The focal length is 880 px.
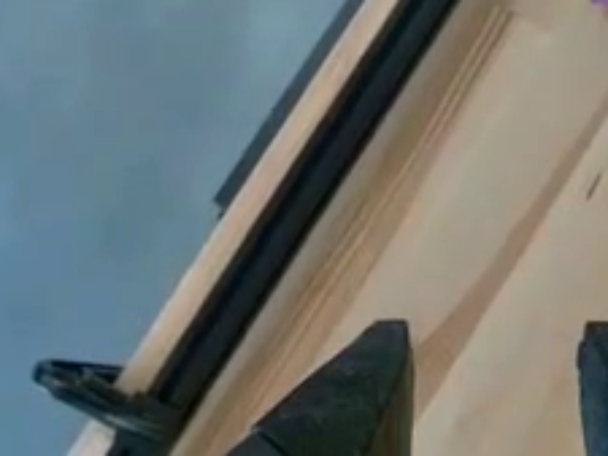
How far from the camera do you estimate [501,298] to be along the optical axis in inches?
15.60

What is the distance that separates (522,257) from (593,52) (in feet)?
0.35

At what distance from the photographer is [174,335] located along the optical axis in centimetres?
43.5

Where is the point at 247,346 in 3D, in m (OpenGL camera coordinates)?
(-0.026, -0.058, -0.435)

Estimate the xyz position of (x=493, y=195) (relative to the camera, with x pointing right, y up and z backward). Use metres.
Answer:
(0.090, 0.015, -0.408)

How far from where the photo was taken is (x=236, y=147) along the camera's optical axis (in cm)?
146.3

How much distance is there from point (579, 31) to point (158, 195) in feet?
3.76

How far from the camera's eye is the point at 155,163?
1.51m

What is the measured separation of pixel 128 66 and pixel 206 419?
4.022 feet

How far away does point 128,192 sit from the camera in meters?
1.51

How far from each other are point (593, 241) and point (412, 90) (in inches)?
4.64

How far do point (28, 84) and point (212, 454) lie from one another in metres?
1.34

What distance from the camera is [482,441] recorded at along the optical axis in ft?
1.26

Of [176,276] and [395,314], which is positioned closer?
[395,314]

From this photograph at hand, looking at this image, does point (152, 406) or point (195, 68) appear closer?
point (152, 406)

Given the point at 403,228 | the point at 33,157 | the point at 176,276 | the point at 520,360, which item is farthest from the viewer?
the point at 33,157

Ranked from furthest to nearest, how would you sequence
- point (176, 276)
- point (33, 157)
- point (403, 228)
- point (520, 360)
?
point (33, 157) > point (176, 276) > point (403, 228) > point (520, 360)

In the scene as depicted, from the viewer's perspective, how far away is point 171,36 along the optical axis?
1.55 meters

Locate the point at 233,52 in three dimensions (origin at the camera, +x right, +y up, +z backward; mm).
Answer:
(-114, 297, -1505)

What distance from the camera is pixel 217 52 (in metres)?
1.52

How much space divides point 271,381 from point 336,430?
0.36m

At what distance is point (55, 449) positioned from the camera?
4.785ft

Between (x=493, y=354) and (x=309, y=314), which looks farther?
(x=309, y=314)
